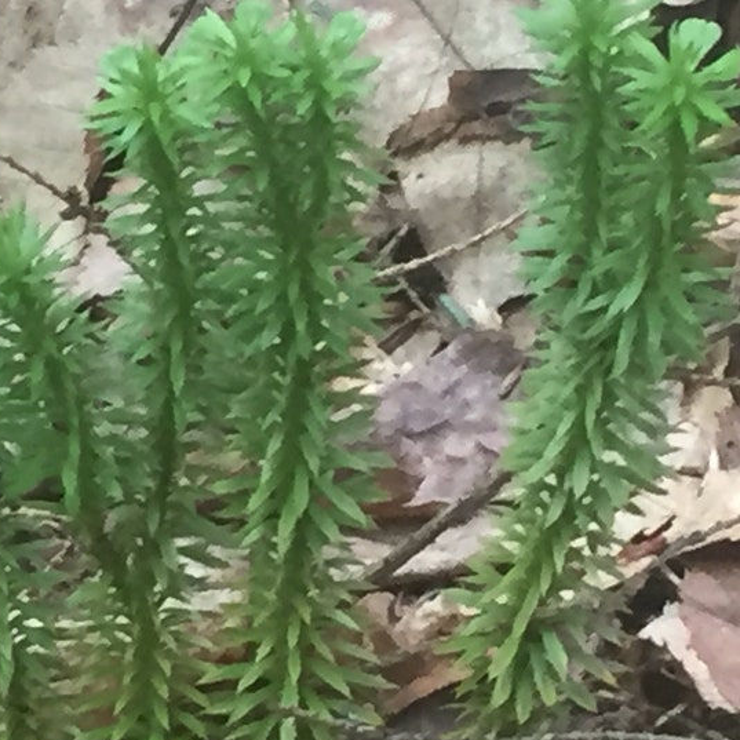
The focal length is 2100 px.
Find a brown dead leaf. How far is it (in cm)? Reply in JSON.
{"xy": [467, 112], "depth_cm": 35.0}
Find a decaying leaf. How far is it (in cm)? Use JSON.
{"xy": [449, 415], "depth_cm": 31.9}
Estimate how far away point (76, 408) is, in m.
0.22
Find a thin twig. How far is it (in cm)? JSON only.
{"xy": [447, 250], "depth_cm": 29.5}
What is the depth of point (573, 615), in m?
0.24
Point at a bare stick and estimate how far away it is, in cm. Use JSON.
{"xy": [437, 528], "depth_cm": 27.4}
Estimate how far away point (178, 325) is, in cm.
22.4
